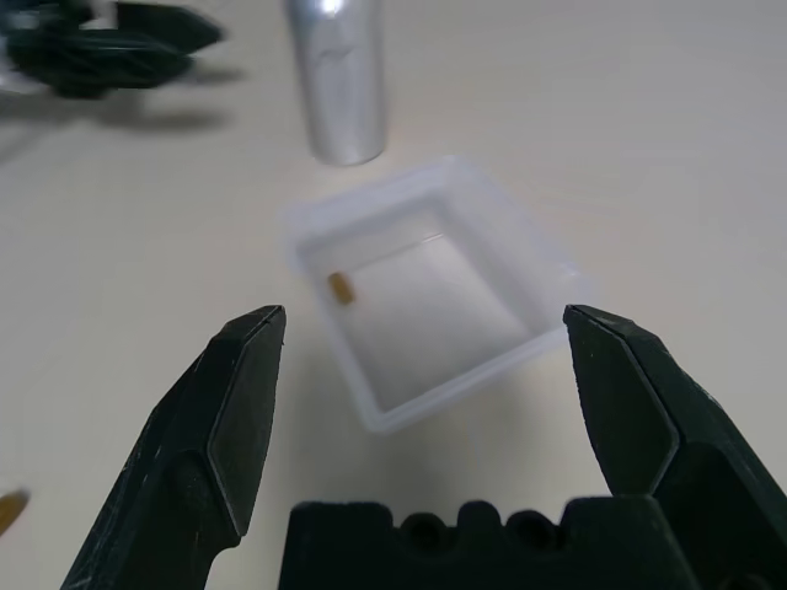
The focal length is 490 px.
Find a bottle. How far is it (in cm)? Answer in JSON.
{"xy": [337, 33], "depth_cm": 26.4}
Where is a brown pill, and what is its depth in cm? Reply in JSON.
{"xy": [340, 283], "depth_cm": 25.4}
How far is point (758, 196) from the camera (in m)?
0.288
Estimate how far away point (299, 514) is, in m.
0.062
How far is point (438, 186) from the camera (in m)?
0.273
